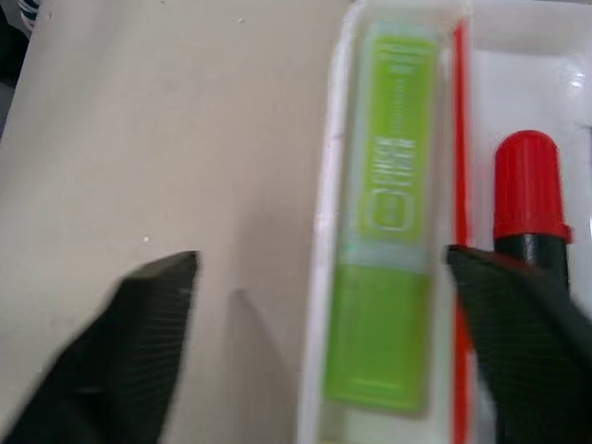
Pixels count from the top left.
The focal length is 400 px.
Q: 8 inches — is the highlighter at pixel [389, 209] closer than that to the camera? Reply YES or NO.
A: YES.
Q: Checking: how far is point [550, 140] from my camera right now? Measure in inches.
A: 4.7 inches.
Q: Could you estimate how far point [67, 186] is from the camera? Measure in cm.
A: 13.3 centimeters.
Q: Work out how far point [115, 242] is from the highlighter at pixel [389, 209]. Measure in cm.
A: 8.7 centimeters.
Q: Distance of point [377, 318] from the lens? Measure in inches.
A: 4.3 inches.
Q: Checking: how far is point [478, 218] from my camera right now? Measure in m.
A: 0.122 meters.
